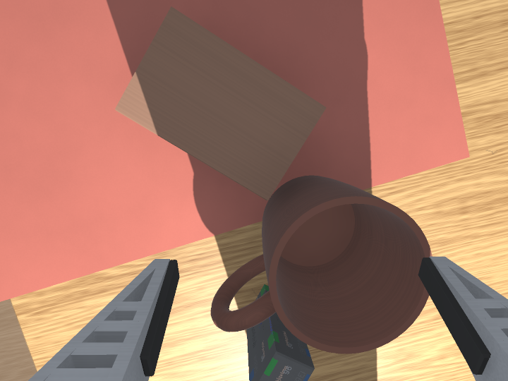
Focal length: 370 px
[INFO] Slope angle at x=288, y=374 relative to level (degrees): 0
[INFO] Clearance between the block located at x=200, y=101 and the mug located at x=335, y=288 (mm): 8
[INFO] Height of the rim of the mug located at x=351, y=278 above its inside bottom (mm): 88
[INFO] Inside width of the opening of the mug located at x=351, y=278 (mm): 65
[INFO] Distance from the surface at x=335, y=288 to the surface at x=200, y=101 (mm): 130
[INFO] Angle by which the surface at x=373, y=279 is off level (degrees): 88
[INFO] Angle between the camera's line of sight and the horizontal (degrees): 80
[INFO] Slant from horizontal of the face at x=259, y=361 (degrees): 90
